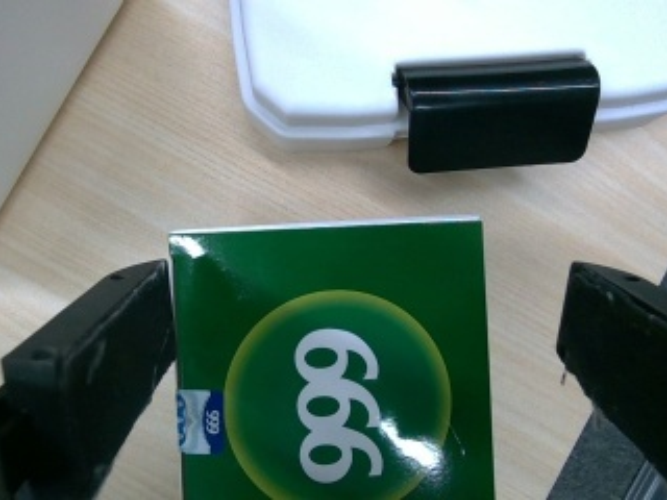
[request] Which is the closer of the two, the spot at pixel x=480, y=355 or the spot at pixel x=359, y=138?
[reply] The spot at pixel x=480, y=355, I think.
[request] How much distance lies between the spot at pixel x=480, y=355 and the spot at pixel x=334, y=355, point to point? Round it.
[reply] Somewhere around 4cm.
[request] is the spot at pixel x=334, y=355 further away than 15cm from cam
Write 1 for yes and 0 for no.
[reply] 0
